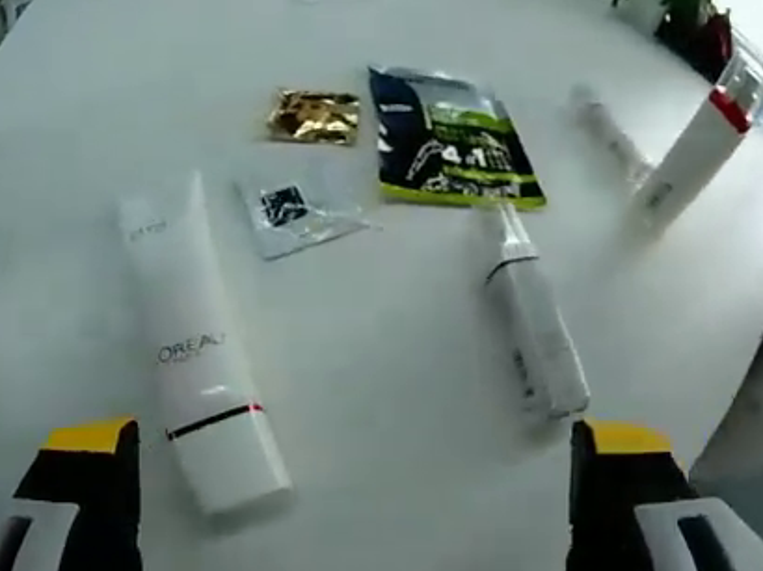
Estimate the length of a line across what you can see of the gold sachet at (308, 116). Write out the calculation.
Real span ≈ 6.6 cm
Opposite edges: (269, 114), (358, 119)
Span in pixels = √((358 − 269)² + (119 − 114)²) = 89 px
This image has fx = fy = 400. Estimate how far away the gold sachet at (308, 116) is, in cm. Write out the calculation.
Depth = focal length × real span ÷ span in pixels = 400 × 6.6 ÷ 89 = 29.7 cm
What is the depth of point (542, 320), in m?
0.175
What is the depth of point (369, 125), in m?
0.276
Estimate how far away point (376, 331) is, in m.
0.191
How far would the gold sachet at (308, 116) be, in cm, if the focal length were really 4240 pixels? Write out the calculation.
Depth = focal length × real span ÷ span in pixels = 4240 × 6.6 ÷ 89 = 314.4 cm
